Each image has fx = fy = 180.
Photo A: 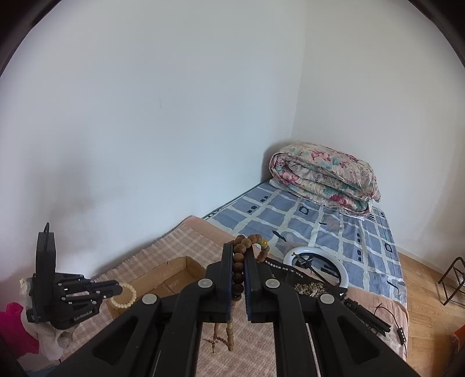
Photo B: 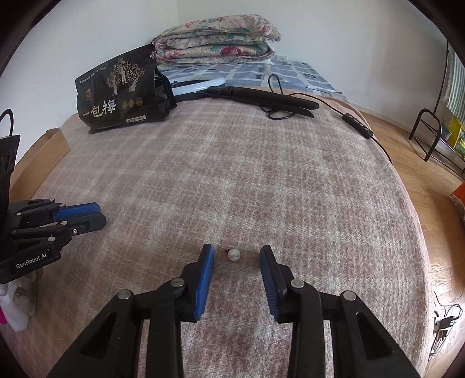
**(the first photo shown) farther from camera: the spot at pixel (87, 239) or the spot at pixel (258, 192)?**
The spot at pixel (258, 192)

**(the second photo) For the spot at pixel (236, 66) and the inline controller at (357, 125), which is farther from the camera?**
The spot at pixel (236, 66)

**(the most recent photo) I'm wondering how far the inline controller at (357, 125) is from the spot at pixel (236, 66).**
0.71 m

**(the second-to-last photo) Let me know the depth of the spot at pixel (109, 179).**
0.35 m

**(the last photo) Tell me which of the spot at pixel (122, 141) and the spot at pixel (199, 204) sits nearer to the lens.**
The spot at pixel (199, 204)

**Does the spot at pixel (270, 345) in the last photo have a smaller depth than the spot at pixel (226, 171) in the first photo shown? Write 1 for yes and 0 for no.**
1

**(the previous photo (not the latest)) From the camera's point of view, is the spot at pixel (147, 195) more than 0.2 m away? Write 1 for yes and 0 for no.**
1

